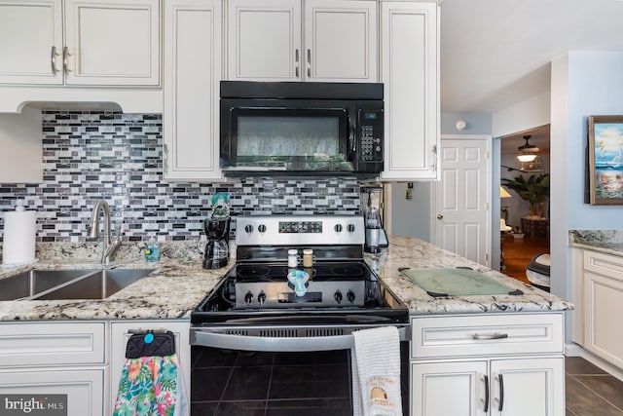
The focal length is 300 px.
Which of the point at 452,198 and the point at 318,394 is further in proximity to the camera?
the point at 452,198

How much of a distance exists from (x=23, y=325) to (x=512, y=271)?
6023 mm

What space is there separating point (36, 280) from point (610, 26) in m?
3.83

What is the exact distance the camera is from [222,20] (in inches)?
57.3

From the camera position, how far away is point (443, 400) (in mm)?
1004

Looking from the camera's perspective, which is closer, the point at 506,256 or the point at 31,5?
the point at 31,5

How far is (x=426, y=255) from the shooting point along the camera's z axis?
5.65 feet

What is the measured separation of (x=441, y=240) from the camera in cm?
429

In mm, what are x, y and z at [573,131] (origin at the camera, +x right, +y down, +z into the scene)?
(2132, -625, 2447)

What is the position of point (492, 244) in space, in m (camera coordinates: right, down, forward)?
(2.61, 0.52, 4.36)

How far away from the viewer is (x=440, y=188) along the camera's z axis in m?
4.30

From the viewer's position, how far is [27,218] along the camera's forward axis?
1521mm

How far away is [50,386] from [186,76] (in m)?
1.32

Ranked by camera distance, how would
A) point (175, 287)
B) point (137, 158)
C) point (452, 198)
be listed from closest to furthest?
1. point (175, 287)
2. point (137, 158)
3. point (452, 198)

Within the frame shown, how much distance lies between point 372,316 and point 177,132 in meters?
1.19

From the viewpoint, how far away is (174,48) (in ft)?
4.71

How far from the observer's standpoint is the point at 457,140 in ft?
14.1

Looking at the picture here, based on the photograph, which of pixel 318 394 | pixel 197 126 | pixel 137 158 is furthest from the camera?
pixel 137 158

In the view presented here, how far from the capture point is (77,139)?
1678 mm

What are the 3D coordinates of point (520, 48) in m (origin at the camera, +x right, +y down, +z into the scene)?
(1.66, -1.27, 2.39)

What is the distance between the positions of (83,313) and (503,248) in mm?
8158

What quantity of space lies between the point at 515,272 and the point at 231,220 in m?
5.16

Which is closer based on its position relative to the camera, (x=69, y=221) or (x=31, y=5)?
(x=31, y=5)
